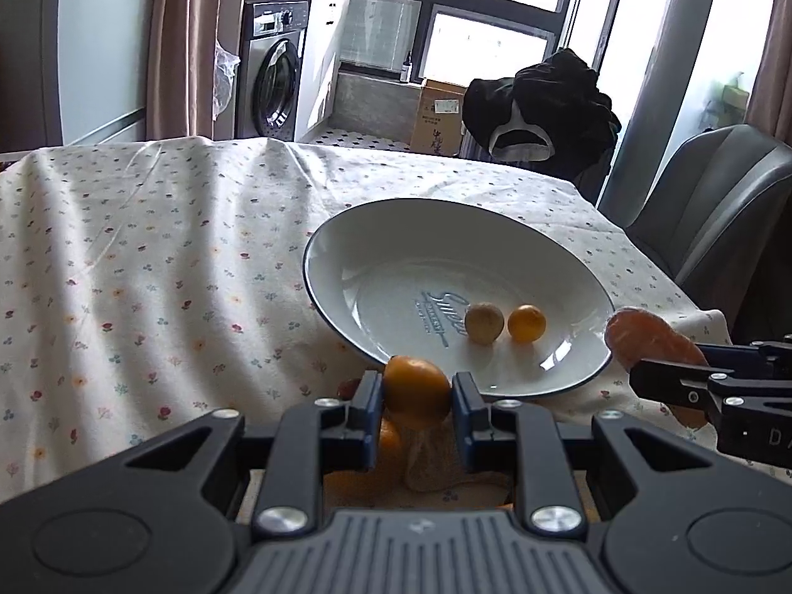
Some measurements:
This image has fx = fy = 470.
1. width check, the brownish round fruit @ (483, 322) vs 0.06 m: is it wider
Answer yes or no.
No
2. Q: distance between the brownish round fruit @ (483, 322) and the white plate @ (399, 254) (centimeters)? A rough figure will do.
9 cm
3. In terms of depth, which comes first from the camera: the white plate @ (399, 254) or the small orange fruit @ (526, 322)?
The small orange fruit
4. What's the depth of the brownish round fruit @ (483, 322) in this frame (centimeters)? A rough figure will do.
29 cm
